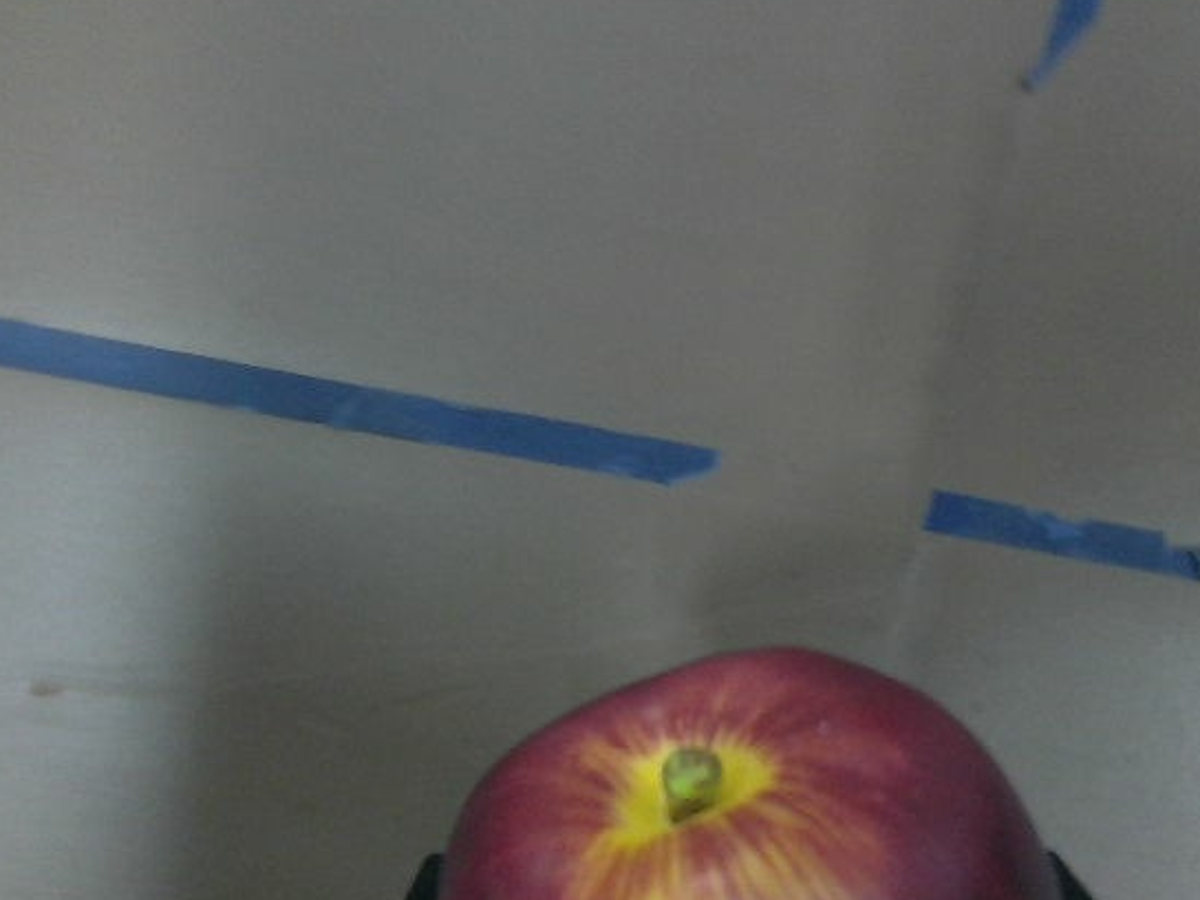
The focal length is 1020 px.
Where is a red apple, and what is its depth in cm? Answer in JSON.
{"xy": [755, 848], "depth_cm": 11.3}
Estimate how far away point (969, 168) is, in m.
0.231
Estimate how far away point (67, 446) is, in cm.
21.9
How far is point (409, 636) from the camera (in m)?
0.229
